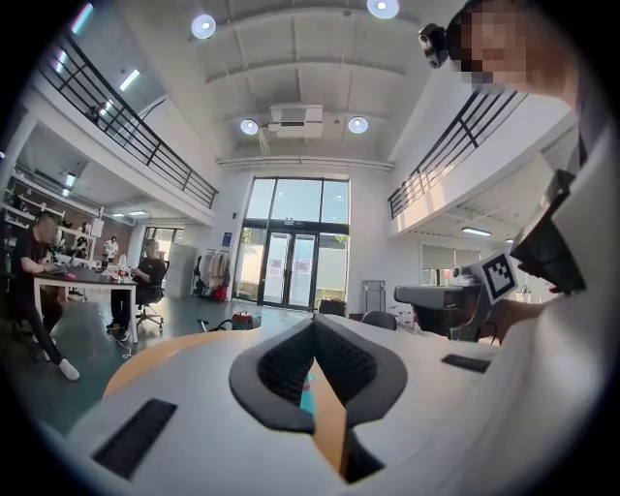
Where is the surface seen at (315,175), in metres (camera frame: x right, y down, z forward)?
(0.105, -2.296, 4.469)

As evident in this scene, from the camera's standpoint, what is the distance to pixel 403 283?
3.548 meters

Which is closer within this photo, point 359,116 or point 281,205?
point 359,116

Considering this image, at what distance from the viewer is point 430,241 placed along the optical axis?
12.333 feet

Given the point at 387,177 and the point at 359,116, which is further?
the point at 387,177

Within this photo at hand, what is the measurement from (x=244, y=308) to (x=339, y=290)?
99.71 inches

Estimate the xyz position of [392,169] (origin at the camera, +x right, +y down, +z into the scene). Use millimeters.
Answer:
(2508, -2416, 3911)

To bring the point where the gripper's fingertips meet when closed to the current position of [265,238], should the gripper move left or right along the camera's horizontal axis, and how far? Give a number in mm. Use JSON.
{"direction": "left", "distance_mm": 1380}

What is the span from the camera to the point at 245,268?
13.598 ft

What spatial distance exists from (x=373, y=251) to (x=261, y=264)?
3185 mm

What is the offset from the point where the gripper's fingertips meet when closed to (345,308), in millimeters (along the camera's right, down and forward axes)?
(817, 1488, 3318)

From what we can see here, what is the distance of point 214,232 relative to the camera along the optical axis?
4.020m

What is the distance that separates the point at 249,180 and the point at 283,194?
48.48 inches

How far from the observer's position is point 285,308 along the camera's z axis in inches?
151.74

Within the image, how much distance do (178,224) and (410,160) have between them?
7.500 meters

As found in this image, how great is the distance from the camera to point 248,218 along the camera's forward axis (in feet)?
14.333

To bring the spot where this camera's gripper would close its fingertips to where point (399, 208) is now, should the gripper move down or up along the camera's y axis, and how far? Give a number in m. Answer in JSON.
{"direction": "up", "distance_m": 1.050}

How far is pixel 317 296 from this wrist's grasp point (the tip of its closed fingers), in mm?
3993

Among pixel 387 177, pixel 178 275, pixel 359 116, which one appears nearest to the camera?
pixel 359 116

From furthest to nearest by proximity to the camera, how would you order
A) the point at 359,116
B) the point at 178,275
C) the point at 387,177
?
the point at 387,177 > the point at 178,275 > the point at 359,116

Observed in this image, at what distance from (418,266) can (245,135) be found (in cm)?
693.7

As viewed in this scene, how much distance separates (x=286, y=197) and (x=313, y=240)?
1.682 meters

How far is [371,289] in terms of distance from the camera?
137.42 inches

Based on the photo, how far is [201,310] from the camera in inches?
102.26

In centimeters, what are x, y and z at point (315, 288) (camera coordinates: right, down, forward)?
(8.9, 114.3, 391.9)

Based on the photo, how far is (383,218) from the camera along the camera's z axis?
392.8cm

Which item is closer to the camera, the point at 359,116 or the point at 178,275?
the point at 359,116
